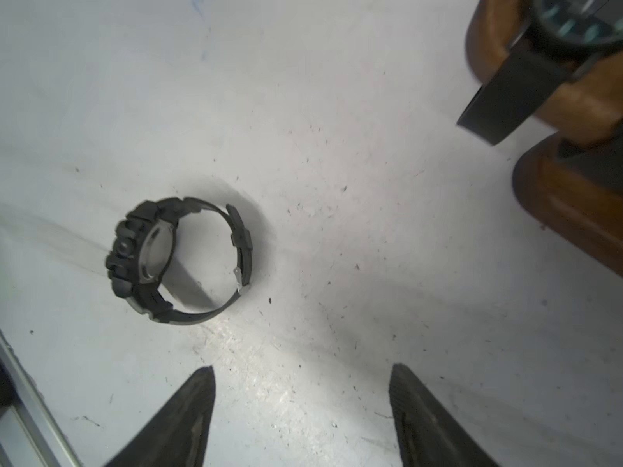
farther from lens, point 333,378 or point 554,40 = Point 333,378
viewer distance to point 359,447 = 6.1 inches
true distance point 554,40 to point 85,165 = 11.6 inches
point 85,165 depth value = 8.3 inches
farther of point 540,207 and point 119,331 = Point 119,331
sensor-to-point 532,388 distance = 5.9 inches
direct distance point 532,388–point 119,331 = 10.3 inches
